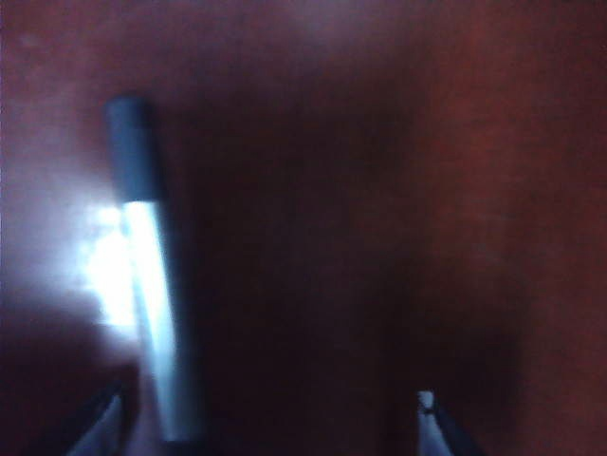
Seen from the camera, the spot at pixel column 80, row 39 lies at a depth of 3.9 inches.
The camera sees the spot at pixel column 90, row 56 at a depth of 3.9 inches.
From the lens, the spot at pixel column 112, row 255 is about 4.1 inches away.
